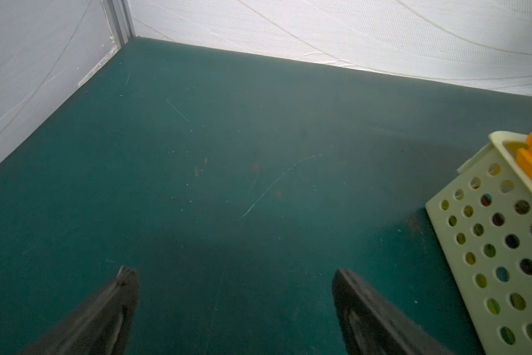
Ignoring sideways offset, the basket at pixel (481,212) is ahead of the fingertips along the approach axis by 2.3 inches.
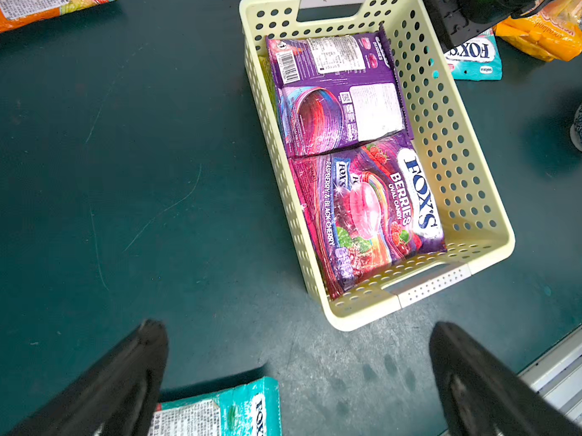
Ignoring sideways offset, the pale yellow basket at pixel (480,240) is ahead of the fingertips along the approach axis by 7.2 inches.
